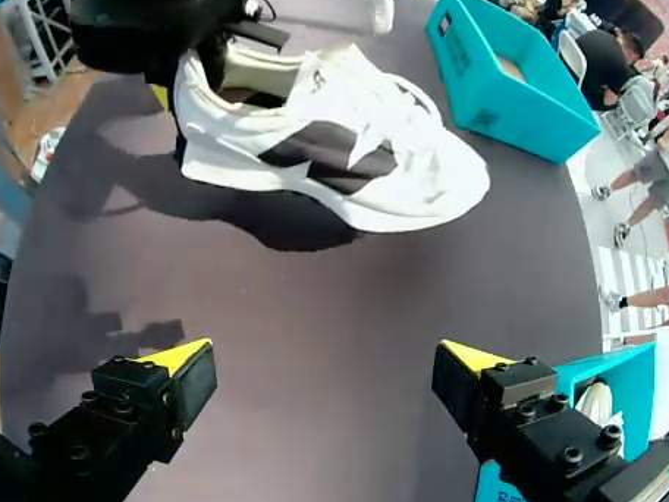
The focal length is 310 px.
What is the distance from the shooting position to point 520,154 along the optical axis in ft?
1.644

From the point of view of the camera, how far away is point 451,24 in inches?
18.59

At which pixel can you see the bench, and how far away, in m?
(276, 291), 0.325 m

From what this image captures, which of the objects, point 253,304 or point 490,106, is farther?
point 490,106

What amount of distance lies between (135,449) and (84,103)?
54.2 centimetres

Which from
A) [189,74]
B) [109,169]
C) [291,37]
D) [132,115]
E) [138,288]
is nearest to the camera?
[189,74]

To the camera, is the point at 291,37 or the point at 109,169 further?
the point at 291,37

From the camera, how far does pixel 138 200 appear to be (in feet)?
1.042

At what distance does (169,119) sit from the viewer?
1.185 ft

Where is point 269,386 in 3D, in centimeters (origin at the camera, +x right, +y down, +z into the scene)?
(-6.6, 14.0, 29.1)

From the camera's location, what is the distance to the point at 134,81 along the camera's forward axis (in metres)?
0.370

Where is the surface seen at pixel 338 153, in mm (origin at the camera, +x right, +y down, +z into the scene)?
(3, -69, 212)

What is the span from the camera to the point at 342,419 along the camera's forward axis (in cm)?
29.6

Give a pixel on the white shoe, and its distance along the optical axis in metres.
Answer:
(335, 151), 0.211 metres

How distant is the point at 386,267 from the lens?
0.362 meters

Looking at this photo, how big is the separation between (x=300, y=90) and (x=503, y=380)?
0.683 ft

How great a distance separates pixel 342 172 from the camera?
0.728 ft

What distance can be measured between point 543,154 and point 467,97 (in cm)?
22.9

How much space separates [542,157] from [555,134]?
0.081 metres
